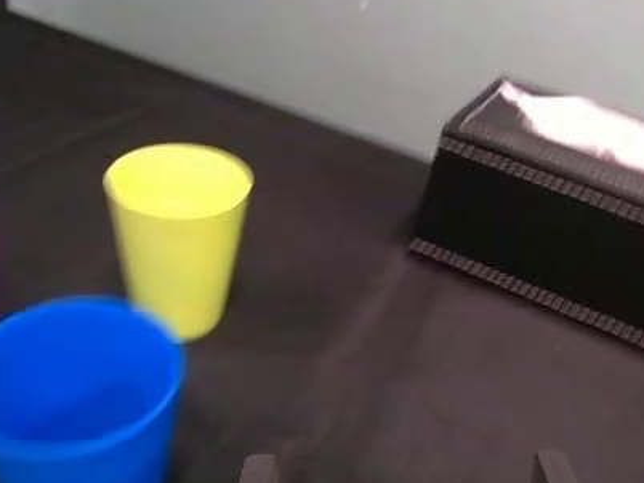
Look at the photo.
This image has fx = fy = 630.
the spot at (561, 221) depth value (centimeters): 35.3
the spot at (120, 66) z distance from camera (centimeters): 61.2
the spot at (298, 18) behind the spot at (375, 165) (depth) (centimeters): 31.2
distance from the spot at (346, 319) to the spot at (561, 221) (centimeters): 13.5
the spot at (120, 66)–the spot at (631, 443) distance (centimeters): 53.3
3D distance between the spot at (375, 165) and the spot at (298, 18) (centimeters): 39.3
